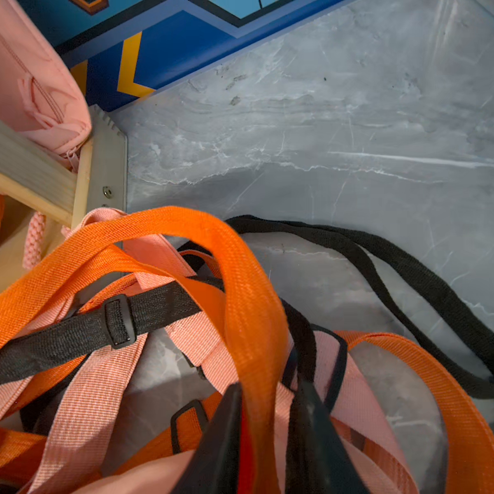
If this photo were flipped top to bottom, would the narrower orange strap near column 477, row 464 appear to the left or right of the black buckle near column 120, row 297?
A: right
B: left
A

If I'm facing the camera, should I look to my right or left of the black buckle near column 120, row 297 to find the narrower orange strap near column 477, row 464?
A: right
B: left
B

